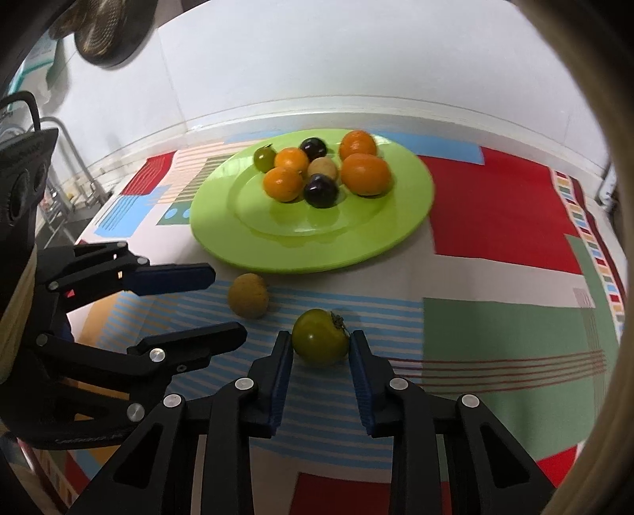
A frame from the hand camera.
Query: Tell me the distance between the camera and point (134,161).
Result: 33.9 centimeters
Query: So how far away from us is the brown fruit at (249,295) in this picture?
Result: 13.3 centimeters
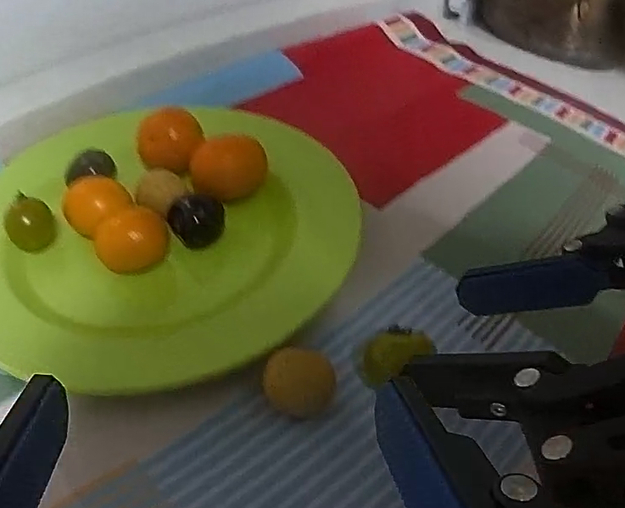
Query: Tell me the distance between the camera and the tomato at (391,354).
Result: 19.1 centimeters
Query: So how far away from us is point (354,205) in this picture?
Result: 25.8 centimeters
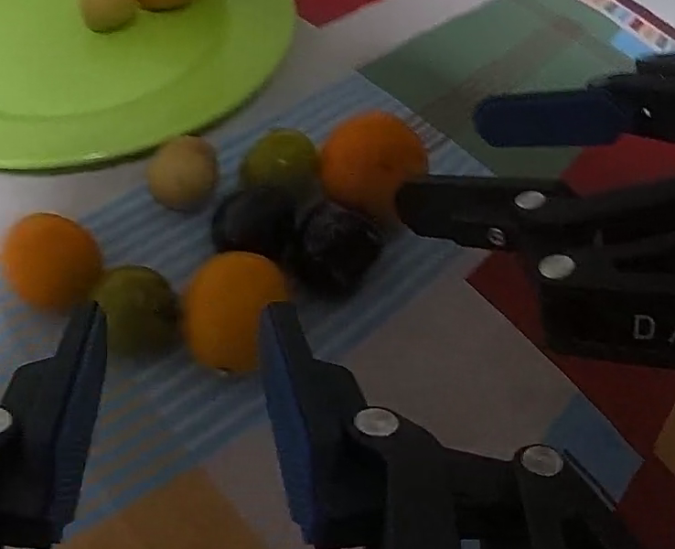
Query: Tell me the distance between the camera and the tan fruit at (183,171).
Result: 18.6 centimeters
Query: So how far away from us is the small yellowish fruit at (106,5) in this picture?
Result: 23.3 centimeters
